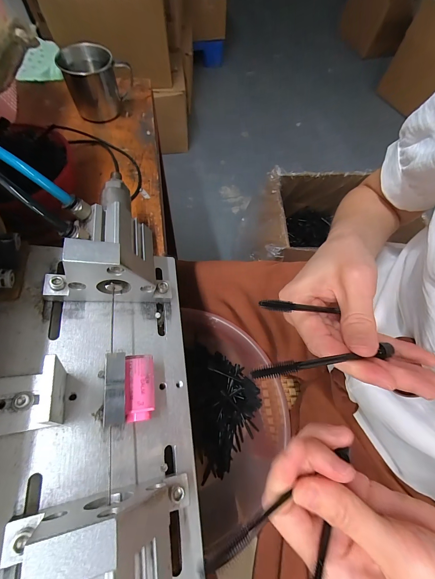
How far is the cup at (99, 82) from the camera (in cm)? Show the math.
Endpoints: (93, 43), (93, 123)
Real size: about 11.9 cm
Size in the image = 123 - 43 = 80 px
Focal length: about 250 px
Depth = focal length * real size / size in the image = 250 * 11.9 / 80 = 37.2 cm
